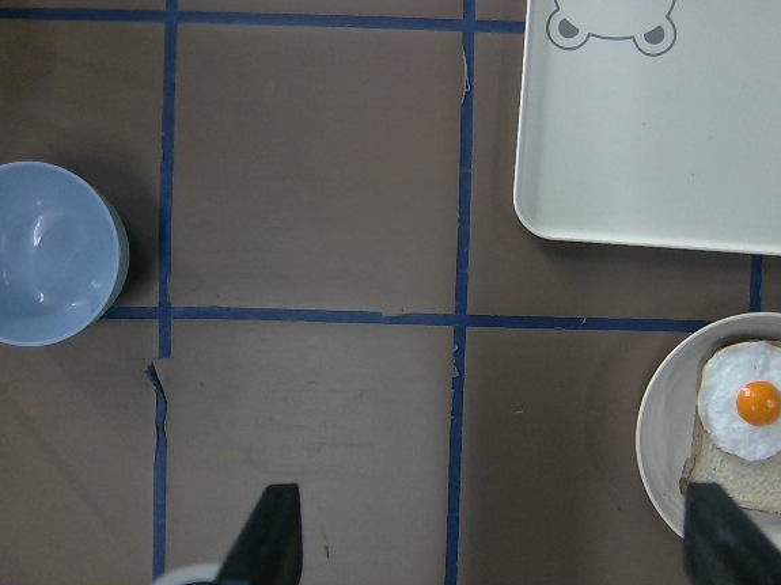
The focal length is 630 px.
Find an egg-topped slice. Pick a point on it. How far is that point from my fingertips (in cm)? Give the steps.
Where the fingertips would meet: pixel (486, 499), depth ≈ 16.0 cm
Egg-topped slice: pixel (755, 392), depth ≈ 48.3 cm
Forward = object depth − fingertip depth = 48.3 − 16.0 = 32.3 cm
Right of the fingertips ≈ 23.1 cm
Down from the fingertips ≈ 3.6 cm
Distance = √(forward² + right² + down²) = √(32.3² + 23.1² + 3.6²) = 39.9 cm
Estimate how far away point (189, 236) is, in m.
0.51
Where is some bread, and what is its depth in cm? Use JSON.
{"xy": [780, 485], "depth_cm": 49.7}
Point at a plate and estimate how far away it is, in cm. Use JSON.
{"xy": [666, 420], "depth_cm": 50.6}
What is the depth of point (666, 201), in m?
0.51
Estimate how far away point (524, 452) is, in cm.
51.5
